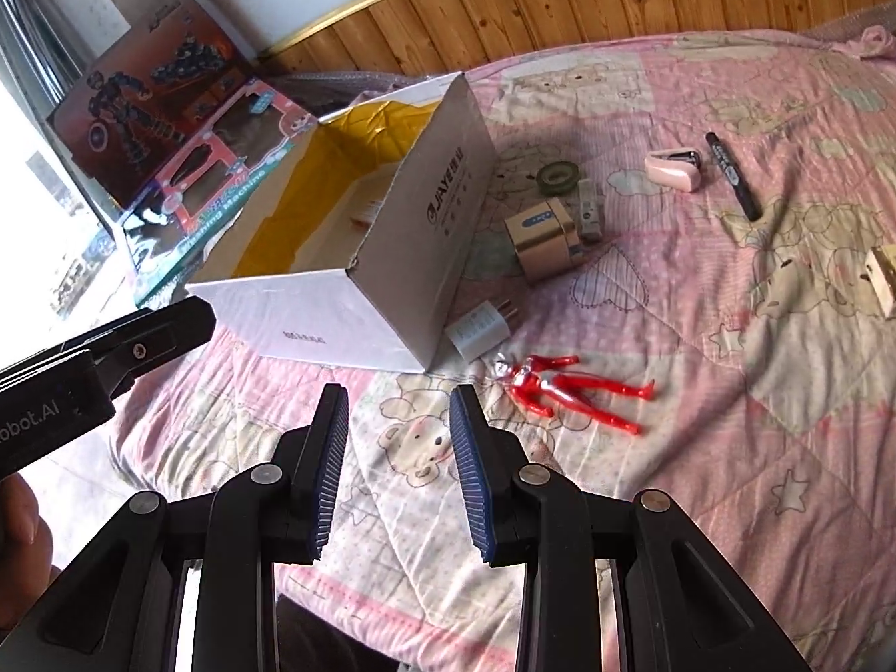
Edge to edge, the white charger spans 3.3cm.
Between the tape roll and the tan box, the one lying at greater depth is the tape roll.
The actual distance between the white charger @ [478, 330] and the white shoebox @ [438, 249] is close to 7.7cm.
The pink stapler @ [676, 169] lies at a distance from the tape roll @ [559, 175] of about 13.2cm.
